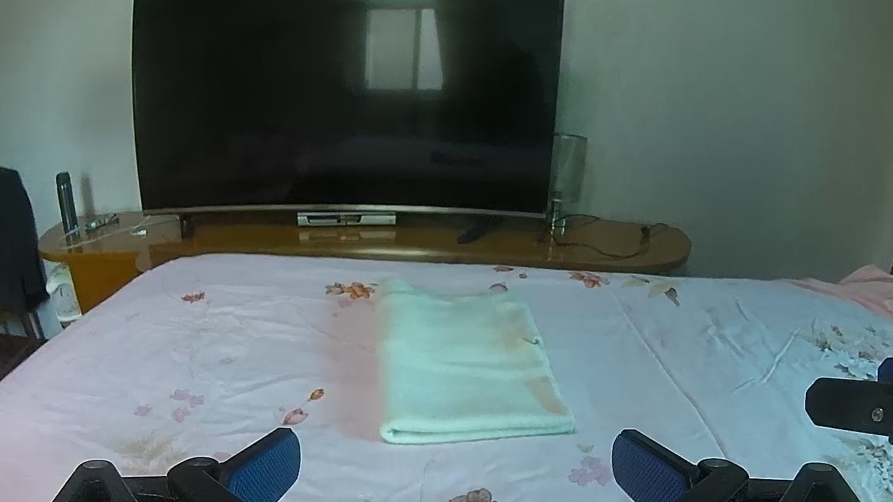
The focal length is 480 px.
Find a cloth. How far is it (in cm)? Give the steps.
Pixel: (464, 362)
Edges: (380, 363), (547, 357)
Apparent size = sqrt((547 - 380)**2 + (363 - 357)**2) = 167 px
Actual size ~ 17.6 cm
Distance from the camera = focal length * actual size / apparent size = 480 * 17.6 / 167 = 50.6 cm
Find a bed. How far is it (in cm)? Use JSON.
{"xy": [139, 357], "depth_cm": 48.1}
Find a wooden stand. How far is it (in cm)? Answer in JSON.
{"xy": [637, 251], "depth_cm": 122.9}
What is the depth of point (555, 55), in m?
1.04
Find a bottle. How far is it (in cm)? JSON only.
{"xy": [66, 200], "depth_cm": 123.9}
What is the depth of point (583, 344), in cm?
59.2
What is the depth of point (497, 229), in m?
1.30
